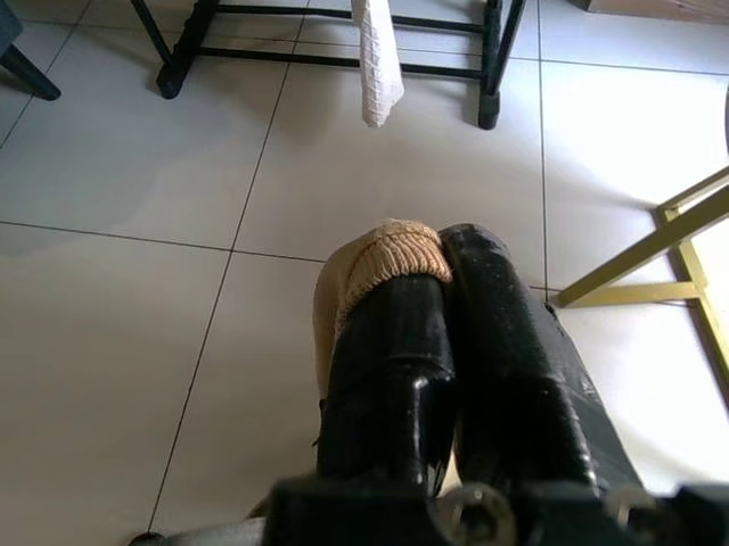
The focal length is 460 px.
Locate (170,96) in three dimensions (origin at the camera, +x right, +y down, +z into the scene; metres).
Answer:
(-0.409, -0.362, 0.959)

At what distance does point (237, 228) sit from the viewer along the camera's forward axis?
823 millimetres

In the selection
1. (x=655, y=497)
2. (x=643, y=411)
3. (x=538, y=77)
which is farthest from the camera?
(x=538, y=77)

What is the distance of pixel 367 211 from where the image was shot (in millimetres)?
828

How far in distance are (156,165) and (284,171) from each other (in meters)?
0.256

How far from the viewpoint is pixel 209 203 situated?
2.779ft

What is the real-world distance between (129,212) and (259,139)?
11.08 inches

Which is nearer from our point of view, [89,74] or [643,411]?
[643,411]

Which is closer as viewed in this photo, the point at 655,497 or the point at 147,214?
the point at 655,497

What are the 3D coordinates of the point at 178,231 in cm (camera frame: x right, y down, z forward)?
(-33.6, -6.5, 82.5)

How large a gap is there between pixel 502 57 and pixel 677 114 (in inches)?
15.66

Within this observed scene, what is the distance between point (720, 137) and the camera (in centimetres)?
88.7

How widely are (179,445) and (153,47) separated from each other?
2.872 feet

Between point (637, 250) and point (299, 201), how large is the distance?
550mm

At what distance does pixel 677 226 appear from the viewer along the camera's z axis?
56.1 centimetres

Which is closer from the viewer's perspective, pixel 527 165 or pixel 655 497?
pixel 655 497

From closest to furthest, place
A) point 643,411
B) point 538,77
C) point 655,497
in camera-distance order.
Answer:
point 655,497 → point 643,411 → point 538,77

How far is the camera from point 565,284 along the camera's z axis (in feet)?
2.522

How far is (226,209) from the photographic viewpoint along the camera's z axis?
0.839 meters

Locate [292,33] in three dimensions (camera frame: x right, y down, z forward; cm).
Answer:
(-16.2, -53.3, 103.4)

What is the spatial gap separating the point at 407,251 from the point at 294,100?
3.116 ft

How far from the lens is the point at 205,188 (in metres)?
0.861

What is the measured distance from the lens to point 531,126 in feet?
2.957
